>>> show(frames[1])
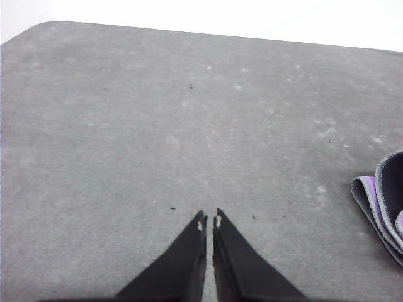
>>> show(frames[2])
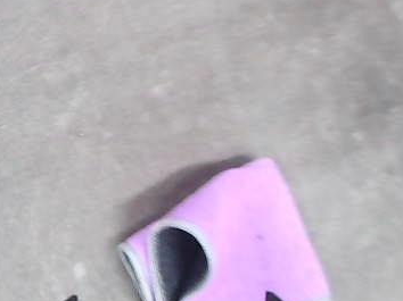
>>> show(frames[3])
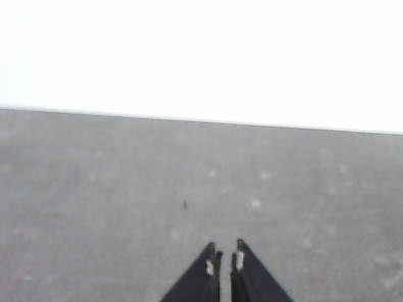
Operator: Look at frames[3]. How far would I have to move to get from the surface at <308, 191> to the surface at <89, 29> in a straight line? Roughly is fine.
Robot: 404 mm
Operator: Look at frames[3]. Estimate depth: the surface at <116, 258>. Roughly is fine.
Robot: 399 mm
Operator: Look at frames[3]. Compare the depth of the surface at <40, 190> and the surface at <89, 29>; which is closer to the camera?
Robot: the surface at <40, 190>
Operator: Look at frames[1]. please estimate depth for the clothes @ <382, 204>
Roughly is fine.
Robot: 258 mm
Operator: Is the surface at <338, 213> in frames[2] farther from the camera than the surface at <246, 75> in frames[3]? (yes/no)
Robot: no
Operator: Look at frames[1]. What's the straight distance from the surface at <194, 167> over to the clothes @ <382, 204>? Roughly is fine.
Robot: 179 mm
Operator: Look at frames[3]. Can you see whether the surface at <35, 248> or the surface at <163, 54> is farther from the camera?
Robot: the surface at <163, 54>
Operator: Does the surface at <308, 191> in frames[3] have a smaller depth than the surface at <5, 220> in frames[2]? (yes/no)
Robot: no
